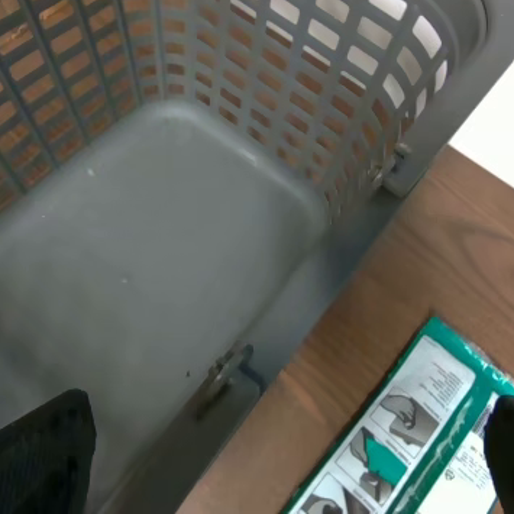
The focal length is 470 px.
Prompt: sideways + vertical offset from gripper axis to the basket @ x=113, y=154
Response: 16.7 centimeters to the left / 3.6 centimeters down.

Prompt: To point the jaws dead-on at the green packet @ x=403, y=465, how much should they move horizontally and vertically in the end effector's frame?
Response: 9.3 centimeters to the right / 26.0 centimeters down.

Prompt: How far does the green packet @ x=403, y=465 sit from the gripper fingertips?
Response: 34.3 centimeters.

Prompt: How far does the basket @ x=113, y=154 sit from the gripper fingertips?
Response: 40.0 centimeters.

